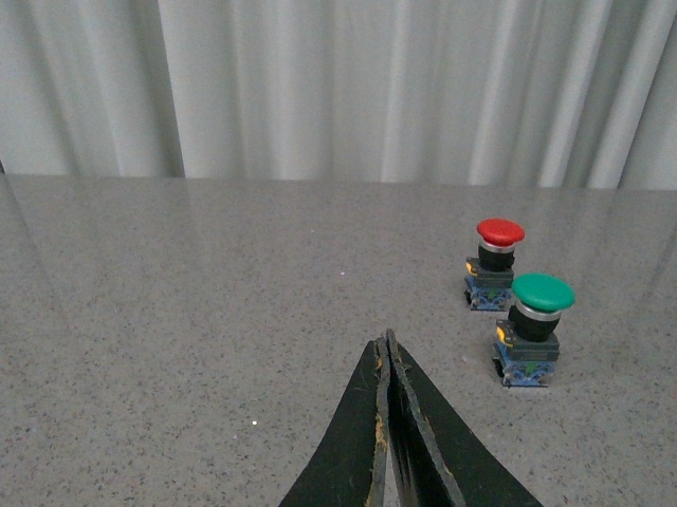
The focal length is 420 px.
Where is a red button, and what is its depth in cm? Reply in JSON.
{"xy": [501, 232], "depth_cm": 34.3}
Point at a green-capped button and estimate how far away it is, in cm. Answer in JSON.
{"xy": [544, 293], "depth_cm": 26.6}
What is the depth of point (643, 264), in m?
0.454
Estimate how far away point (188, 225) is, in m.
0.529
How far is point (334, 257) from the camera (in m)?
0.461
